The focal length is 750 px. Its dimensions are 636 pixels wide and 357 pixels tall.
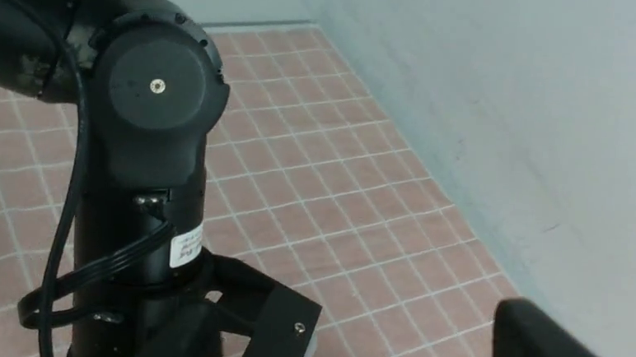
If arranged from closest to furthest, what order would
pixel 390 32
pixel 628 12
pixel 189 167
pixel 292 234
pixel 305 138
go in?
1. pixel 189 167
2. pixel 628 12
3. pixel 292 234
4. pixel 305 138
5. pixel 390 32

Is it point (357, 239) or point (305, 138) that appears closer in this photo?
point (357, 239)

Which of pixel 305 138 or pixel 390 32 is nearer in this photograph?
pixel 305 138

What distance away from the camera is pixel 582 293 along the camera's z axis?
73.4cm

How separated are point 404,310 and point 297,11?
534mm

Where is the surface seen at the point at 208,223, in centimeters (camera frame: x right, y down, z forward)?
(-10.7, 4.4, 73.6)

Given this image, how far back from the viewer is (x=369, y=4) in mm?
978

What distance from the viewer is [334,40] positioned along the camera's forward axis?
1.062 m

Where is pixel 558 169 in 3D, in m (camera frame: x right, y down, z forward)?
(0.237, -0.009, 0.737)

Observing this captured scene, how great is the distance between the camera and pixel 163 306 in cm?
34.7

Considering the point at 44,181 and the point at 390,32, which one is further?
the point at 390,32

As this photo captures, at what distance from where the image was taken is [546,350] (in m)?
0.097

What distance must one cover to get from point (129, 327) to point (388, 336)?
15.56 inches

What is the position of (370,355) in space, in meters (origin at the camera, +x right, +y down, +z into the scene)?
(0.048, 0.161, 0.682)

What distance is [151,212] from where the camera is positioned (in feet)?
1.064

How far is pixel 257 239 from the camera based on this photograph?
0.742 m

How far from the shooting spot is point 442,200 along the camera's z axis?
34.47 inches

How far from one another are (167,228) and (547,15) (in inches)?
20.37

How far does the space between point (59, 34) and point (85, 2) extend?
0.018 meters

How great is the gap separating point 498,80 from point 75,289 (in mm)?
576

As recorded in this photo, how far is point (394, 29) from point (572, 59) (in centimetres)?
28.7

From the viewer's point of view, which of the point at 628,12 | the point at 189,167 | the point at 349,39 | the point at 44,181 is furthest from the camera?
the point at 349,39

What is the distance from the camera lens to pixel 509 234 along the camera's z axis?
2.652 feet
